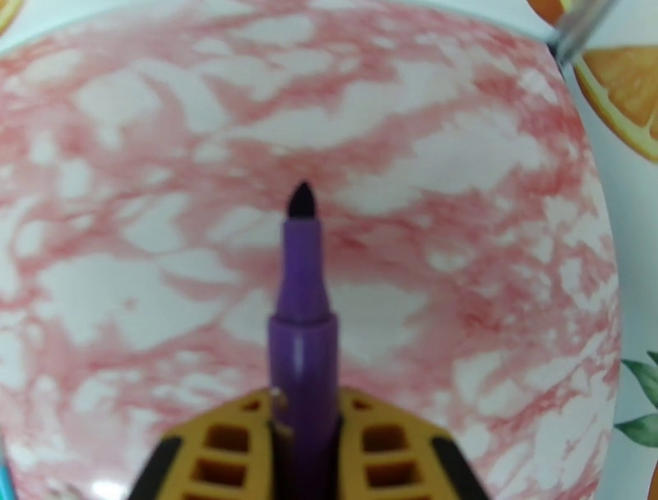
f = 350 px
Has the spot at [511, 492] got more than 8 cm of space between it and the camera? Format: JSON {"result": true}
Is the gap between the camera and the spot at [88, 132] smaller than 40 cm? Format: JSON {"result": true}
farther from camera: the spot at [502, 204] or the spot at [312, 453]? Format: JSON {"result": "spot at [502, 204]"}
